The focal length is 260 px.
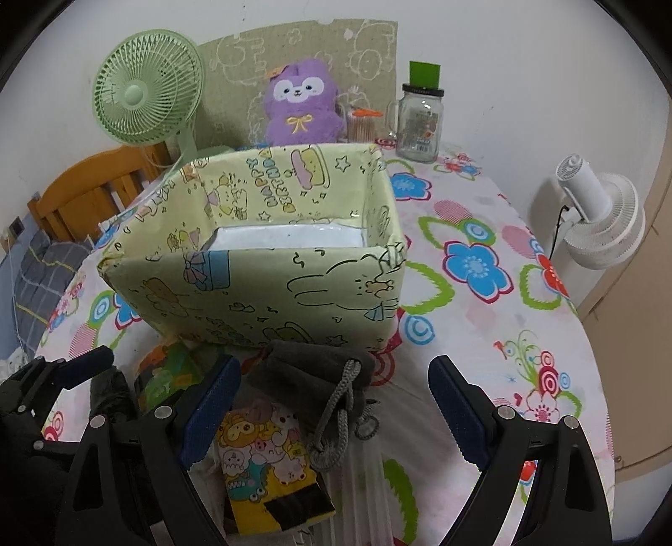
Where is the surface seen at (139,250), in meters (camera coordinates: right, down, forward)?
(-0.150, -0.028, 0.157)

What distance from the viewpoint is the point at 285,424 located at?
0.124m

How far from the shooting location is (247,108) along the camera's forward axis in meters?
0.447

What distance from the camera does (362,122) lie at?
402 mm

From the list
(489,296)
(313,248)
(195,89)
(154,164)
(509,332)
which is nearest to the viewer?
(313,248)

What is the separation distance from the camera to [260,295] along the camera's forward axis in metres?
0.129

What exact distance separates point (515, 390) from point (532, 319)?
79 millimetres

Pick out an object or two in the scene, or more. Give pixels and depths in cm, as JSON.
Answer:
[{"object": "grey drawstring pouch", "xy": [319, 378], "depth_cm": 11.2}, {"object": "cartoon tissue pack", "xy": [265, 454], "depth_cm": 11.1}]

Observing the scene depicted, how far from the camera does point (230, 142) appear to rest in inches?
20.02

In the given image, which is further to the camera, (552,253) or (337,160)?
(552,253)

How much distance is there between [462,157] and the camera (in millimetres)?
432

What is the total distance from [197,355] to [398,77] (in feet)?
1.891

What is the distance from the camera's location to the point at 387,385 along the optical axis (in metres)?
0.169

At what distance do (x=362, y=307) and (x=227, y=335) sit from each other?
3.90 inches

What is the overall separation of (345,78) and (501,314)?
1.666 feet

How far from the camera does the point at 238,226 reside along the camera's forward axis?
27.2cm

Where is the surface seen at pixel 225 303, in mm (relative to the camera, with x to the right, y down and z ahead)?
(-60, 8, 135)

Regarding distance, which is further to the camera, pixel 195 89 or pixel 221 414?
pixel 195 89
